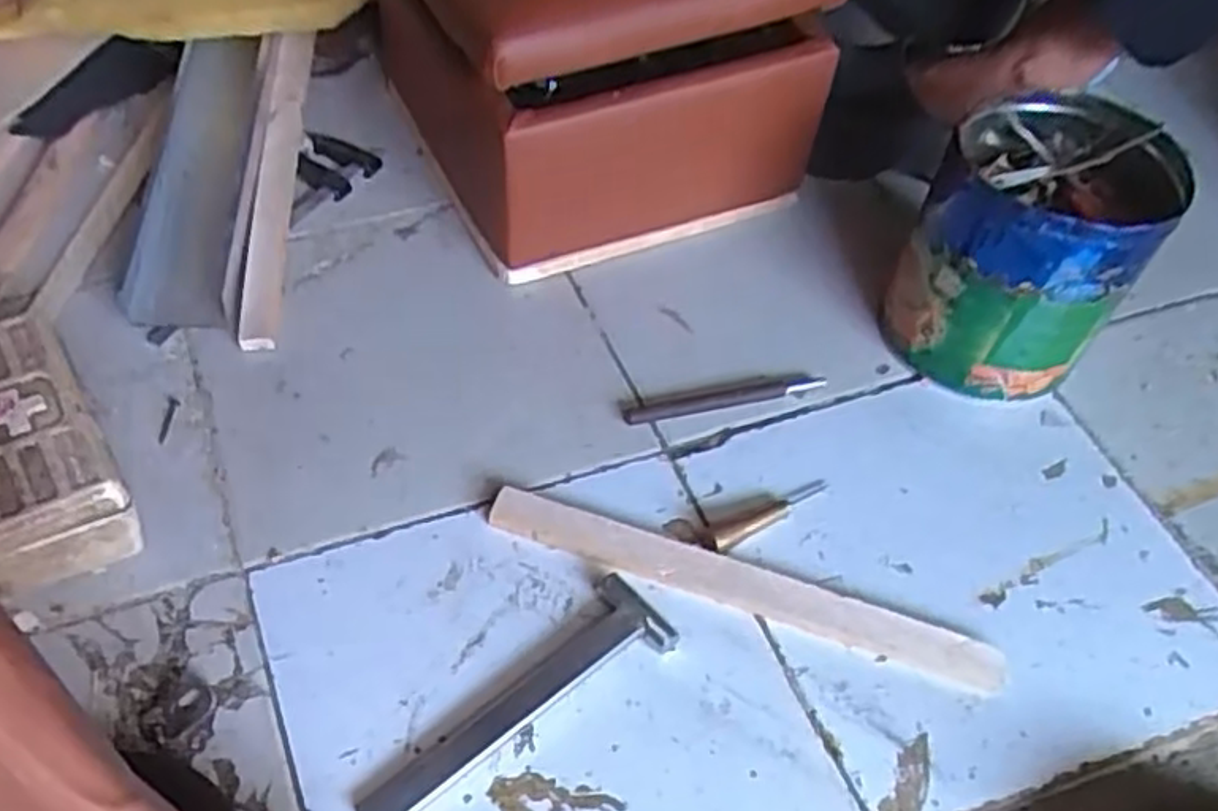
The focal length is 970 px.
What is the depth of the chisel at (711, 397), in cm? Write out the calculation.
Opposite edges: (621, 416), (823, 378)
True size ≈ 15.0 cm
Apparent size = sqrt((823 - 621)^2 + (416 - 378)^2) = 206 px
Distance from the camera = focal length * true size / apparent size = 970 * 15.0 / 206 = 70.6 cm
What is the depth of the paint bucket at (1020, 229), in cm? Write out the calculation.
Opposite edges: (1119, 104), (919, 374)
True size ≈ 24.3 cm
Apparent size = sqrt((1119 - 919)^2 + (374 - 104)^2) = 336 px
Distance from the camera = focal length * true size / apparent size = 970 * 24.3 / 336 = 70.2 cm
